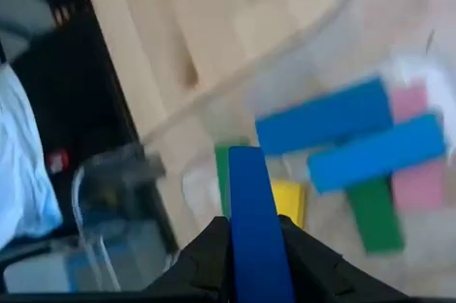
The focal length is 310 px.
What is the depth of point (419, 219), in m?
0.208
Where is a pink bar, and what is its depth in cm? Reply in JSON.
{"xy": [416, 181], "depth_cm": 18.9}
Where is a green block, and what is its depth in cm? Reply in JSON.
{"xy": [370, 196], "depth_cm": 20.3}
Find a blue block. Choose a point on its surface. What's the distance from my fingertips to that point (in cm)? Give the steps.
Where the fingertips would meet: pixel (256, 228), depth ≈ 10.9 cm
Blue block: pixel (397, 148), depth ≈ 18.1 cm
Forward = object depth − fingertip depth = 18.1 − 10.9 = 7.2 cm
Right of the fingertips ≈ 8.9 cm
Down from the fingertips ≈ -3.4 cm
Straight-line distance = √(forward² + right² + down²) = √(7.2² + 8.9² + (-3.4)²) = 11.9 cm
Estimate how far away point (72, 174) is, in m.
0.643
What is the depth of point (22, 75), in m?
0.679
